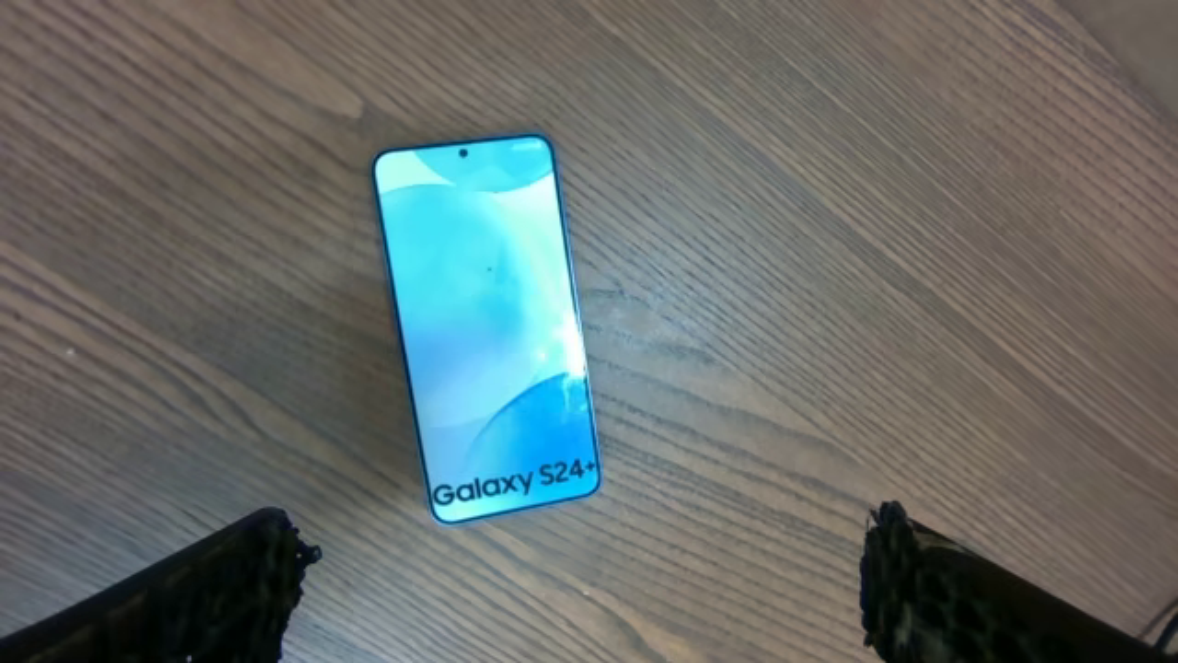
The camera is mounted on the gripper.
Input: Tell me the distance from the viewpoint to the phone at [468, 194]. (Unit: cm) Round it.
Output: Around 25 cm.
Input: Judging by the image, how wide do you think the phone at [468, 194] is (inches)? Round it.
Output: Close to 3 in.
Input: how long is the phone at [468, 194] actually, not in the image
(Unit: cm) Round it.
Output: I'd say 16 cm.
